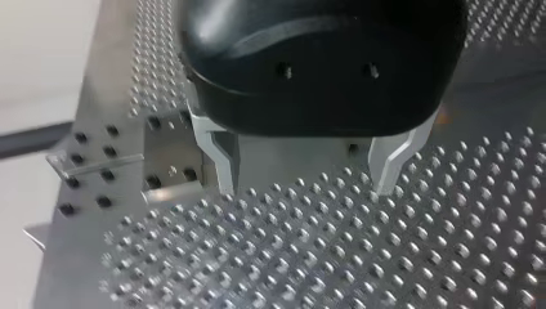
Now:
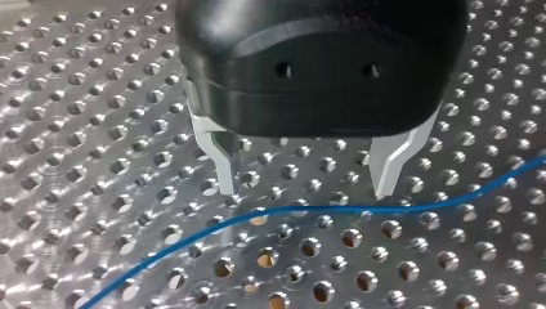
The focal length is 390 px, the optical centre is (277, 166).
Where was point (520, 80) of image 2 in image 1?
out of view
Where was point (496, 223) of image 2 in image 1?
out of view
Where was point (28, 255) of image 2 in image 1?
out of view
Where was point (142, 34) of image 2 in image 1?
[291, 206]
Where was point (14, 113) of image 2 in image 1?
[210, 282]
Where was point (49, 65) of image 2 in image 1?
[228, 238]
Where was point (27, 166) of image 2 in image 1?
out of view
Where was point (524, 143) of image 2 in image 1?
out of view
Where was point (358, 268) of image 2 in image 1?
out of view
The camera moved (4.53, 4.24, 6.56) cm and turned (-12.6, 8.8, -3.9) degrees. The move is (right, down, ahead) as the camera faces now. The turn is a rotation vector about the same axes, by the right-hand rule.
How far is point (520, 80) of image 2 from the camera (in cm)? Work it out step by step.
In image 1: out of view, so can't triangulate
Depth by eye ~ 23.9 cm
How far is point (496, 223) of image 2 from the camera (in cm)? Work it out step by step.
In image 1: out of view, so can't triangulate
Depth by eye ~ 19.1 cm
